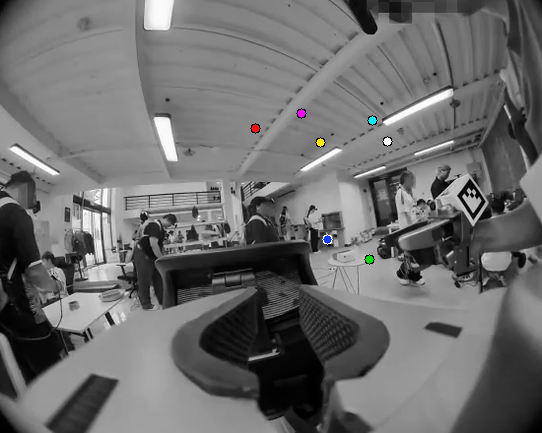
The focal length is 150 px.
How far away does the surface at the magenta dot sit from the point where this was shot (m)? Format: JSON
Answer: {"result_m": 2.10}
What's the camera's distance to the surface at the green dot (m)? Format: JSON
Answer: {"result_m": 1.43}
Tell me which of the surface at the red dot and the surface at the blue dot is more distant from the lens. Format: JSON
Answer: {"result": "surface at the blue dot"}
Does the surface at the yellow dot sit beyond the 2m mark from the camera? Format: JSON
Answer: {"result": true}
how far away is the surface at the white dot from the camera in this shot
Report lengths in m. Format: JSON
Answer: {"result_m": 3.00}
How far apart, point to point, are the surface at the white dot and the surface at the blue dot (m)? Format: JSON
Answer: {"result_m": 3.62}
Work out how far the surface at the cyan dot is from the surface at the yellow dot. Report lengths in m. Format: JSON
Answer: {"result_m": 1.21}
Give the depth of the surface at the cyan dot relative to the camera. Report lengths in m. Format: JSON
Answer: {"result_m": 2.24}
